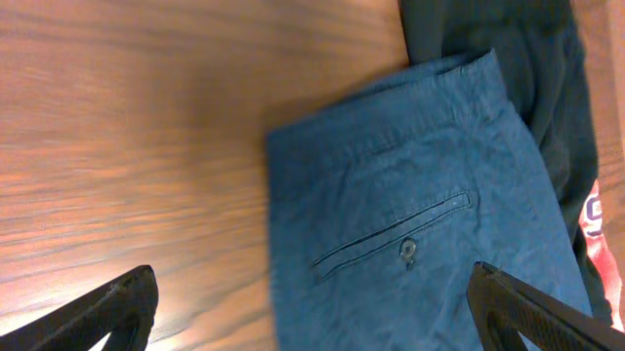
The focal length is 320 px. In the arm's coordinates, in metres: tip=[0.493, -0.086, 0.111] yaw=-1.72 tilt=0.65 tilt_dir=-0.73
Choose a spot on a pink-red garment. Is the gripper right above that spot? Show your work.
Pink-red garment: at (591, 217)
Spot straight below the gripper: (239, 245)
Offset right in the picture ≈ 0.371 m
Offset up in the picture ≈ 0.014 m
Picture right, in the arm's axes = (cos(yaw), sin(yaw)) = (cos(-1.72), sin(-1.72)) = (-0.149, -0.989)
Picture up, in the arm's axes = (-sin(yaw), cos(yaw)) = (0.989, -0.149)
Move = offset right × picture right + offset up × picture up = 0.371 × (-0.149, -0.989) + 0.014 × (0.989, -0.149) = (-0.041, -0.369) m
Goal = tip + move = (0.493, -0.086) + (-0.041, -0.369) = (0.452, -0.455) m
Length of the move = √((-0.041)² + (-0.369)²) = 0.371 m
Lined up (within 0.02 m)? 0.371 ≥ 0.02, so no
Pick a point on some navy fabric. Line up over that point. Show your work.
Navy fabric: at (411, 165)
Spot straight below the gripper: (239, 245)
Offset right in the picture ≈ 0.124 m
Offset up in the picture ≈ 0.056 m
Picture right, in the arm's axes = (cos(yaw), sin(yaw)) = (cos(-1.72), sin(-1.72)) = (-0.149, -0.989)
Picture up, in the arm's axes = (-sin(yaw), cos(yaw)) = (0.989, -0.149)
Move = offset right × picture right + offset up × picture up = 0.124 × (-0.149, -0.989) + 0.056 × (0.989, -0.149) = (0.037, -0.131) m
Goal = tip + move = (0.493, -0.086) + (0.037, -0.131) = (0.530, -0.217) m
Length of the move = √(0.037² + (-0.131)²) = 0.136 m
Lined up before moving (within 0.02 m)? 0.136 ≥ 0.02, so no
